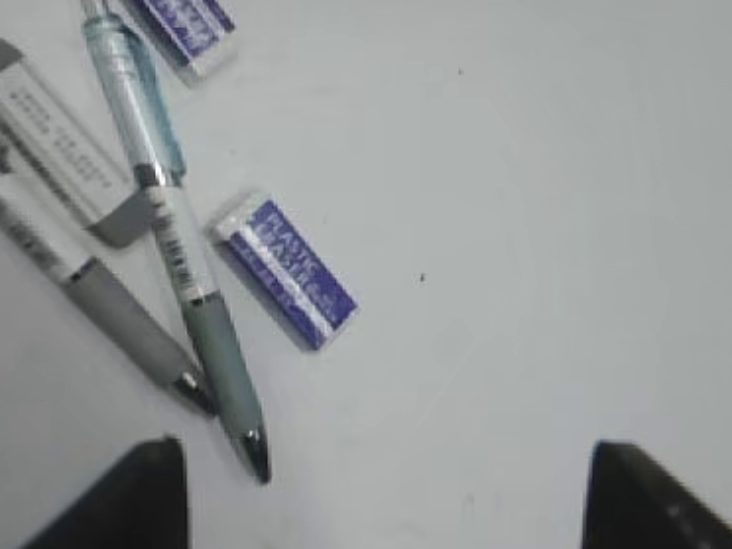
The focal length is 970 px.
Say the depth of the spot at pixel (609, 150). I need it in inches.
Answer:
14.7 in.
Compute the depth of the spot at pixel (571, 435) in camera coordinates. I need it in inches.
Answer:
13.5 in.
Measure how much further back the spot at pixel (609, 327) is relative to the spot at pixel (292, 382). I need it in inches.
Answer:
2.7 in.
the spot at pixel (219, 130) vs the spot at pixel (666, 237), which is further away
Answer:
The spot at pixel (666, 237).
how far between the spot at pixel (609, 327) and the spot at pixel (599, 124)
I need it in inches.
Answer:
3.1 in.
How far apart, point to point, are the spot at pixel (219, 130) and the spot at pixel (609, 150)? I need it in inches.
Answer:
6.3 in.
How far away does the spot at pixel (599, 124) sit from the point where this was shot? I need it in inches.
Answer:
14.7 in.
